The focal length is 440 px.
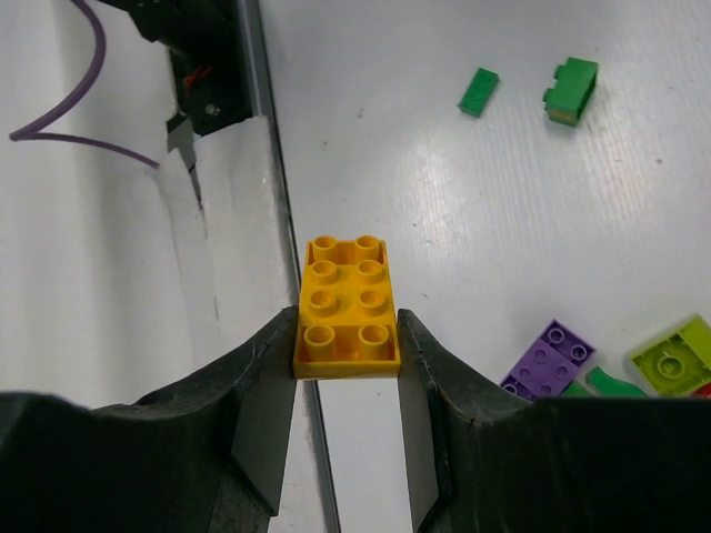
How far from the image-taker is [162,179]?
477 millimetres

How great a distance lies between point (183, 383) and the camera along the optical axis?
84mm

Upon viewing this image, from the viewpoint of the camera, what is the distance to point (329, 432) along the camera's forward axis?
37.0 cm

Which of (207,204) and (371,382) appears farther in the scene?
(207,204)

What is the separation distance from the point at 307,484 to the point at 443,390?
0.34m

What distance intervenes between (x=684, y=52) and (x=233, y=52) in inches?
14.48

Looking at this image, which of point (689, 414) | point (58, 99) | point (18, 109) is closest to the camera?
point (689, 414)

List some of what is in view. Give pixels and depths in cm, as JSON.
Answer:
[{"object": "orange brick", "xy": [347, 308], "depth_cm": 14.2}]

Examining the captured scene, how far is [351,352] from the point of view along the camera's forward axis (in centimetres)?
13.3

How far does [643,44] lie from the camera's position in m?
0.28

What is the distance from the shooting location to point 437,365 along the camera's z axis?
0.305ft

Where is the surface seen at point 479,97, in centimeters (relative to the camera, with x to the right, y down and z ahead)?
(8.4, -12.3, 31.9)

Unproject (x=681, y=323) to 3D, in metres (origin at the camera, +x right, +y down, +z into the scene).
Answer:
(0.196, 0.037, 0.267)

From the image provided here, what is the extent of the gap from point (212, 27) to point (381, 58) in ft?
0.56

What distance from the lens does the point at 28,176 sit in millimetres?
591

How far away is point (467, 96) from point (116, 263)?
1.422 feet

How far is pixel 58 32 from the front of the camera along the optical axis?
1.890 ft

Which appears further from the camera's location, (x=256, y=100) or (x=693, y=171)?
(x=256, y=100)
